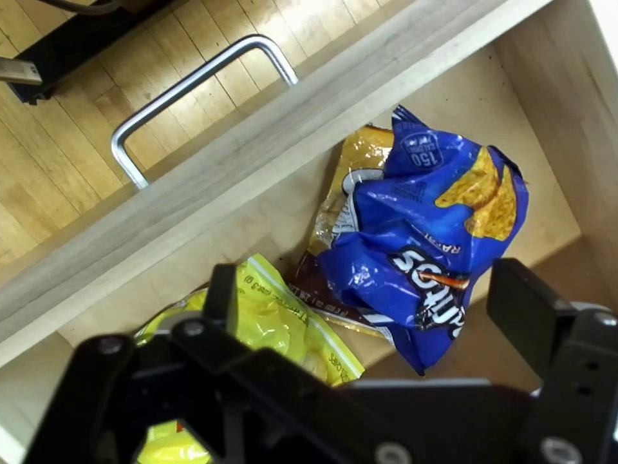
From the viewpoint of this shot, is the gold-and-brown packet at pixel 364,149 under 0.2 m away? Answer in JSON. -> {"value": false}
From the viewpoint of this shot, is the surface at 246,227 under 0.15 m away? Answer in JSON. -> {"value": false}
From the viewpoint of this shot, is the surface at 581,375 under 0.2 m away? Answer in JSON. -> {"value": true}
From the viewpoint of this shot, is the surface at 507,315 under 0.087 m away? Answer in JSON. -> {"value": false}
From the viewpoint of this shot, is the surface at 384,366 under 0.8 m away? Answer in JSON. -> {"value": true}
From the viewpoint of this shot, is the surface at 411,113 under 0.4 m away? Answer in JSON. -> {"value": true}
